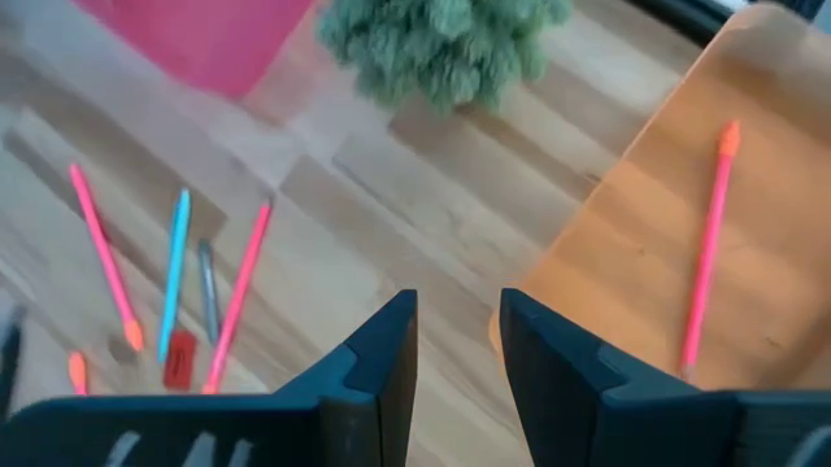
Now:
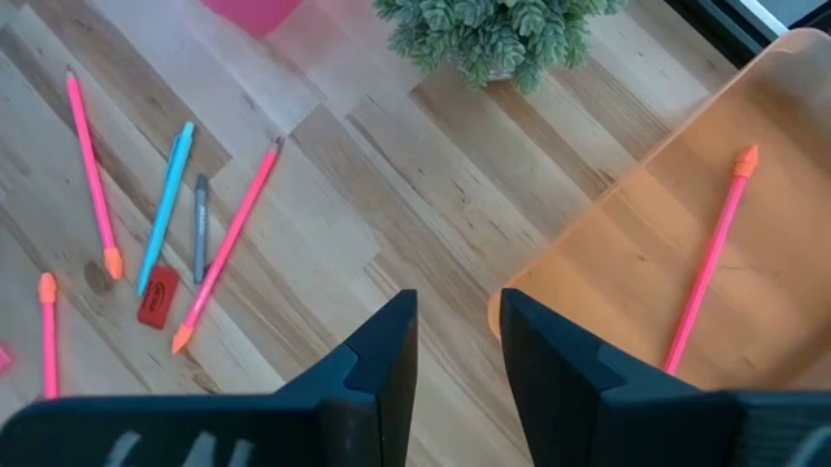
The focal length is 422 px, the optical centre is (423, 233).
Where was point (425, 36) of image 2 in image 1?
[383, 78]
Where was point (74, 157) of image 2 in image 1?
[86, 241]
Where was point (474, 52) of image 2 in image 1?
[433, 83]
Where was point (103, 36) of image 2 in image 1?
[97, 125]
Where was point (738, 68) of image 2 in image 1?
[702, 48]
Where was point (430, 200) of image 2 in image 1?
[422, 228]
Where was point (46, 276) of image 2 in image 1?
[74, 355]
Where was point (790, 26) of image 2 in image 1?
[749, 3]
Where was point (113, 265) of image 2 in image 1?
[134, 336]
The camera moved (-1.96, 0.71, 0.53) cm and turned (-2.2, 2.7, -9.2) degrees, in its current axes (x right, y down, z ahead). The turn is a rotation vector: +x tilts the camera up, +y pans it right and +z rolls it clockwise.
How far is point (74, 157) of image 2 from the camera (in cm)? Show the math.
Match in image 1: (86, 241)
Lens distortion: small
With the camera's turn undone = (86, 241) rotated by (2.2, -2.7, 9.2) degrees = (56, 167)
Parallax in x = 56 - 74 = -18 px
Pixels from centre = 56 - 423 = -367 px
Depth = (focal length · move right - pixels from centre · move ahead) / parallax = (422 · (-1.96) - (-367) · 0.53) / (-18) = (-827.12 - (-194.51)) / (-18) = -632.61 / (-18) = 35.1 cm
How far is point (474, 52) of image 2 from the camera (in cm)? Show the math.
Match in image 1: (433, 83)
Lens distortion: small
With the camera's turn undone = (433, 83) rotated by (2.2, -2.7, 9.2) degrees = (439, 67)
Parallax in x = 439 - 474 = -35 px
Pixels from centre = 439 - 423 = 16 px
Depth = (focal length · move right - pixels from centre · move ahead) / parallax = (422 · (-1.96) - 16 · 0.53) / (-35) = (-827.12 - 8.48) / (-35) = -835.6 / (-35) = 23.9 cm
